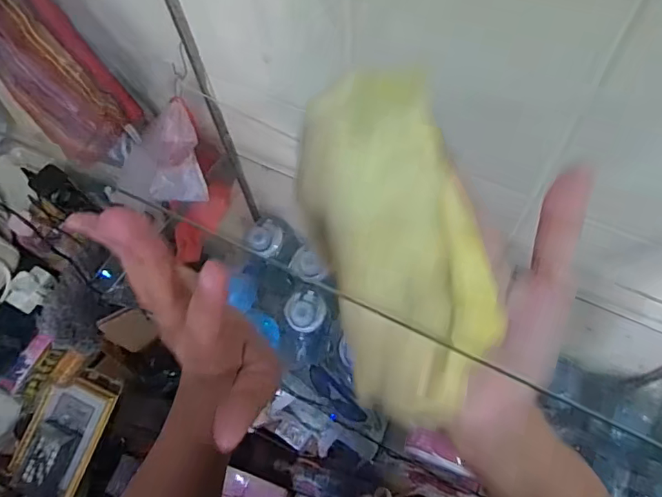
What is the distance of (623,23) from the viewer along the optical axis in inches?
12.55

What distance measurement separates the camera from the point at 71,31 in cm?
54.3

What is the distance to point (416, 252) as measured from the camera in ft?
0.69

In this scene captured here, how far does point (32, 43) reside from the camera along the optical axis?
55.2 cm

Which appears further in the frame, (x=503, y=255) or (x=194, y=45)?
(x=194, y=45)

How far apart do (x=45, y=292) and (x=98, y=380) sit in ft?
1.72

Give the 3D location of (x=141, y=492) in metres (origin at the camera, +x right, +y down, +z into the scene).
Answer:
(-0.137, 0.176, 0.367)

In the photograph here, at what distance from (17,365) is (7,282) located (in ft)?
0.59

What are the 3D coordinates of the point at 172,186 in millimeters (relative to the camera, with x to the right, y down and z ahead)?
(-213, -84, 685)

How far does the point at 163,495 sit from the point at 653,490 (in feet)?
2.03

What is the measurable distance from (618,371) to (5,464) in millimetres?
1639

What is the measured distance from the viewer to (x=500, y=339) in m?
0.22

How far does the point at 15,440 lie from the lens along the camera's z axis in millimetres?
1509

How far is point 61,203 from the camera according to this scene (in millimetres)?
1052

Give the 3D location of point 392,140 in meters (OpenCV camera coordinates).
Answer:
(0.027, -0.047, 0.224)

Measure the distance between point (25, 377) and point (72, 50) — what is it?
0.76 meters

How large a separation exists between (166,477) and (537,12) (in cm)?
40.9

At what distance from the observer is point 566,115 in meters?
0.37

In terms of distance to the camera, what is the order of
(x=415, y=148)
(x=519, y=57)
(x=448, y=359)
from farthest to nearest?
(x=519, y=57), (x=415, y=148), (x=448, y=359)

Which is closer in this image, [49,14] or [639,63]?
[639,63]

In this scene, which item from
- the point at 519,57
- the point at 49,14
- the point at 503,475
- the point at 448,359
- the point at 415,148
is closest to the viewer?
the point at 448,359

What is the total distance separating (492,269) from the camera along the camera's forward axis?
0.732 feet

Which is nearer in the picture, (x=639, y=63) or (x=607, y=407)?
(x=639, y=63)
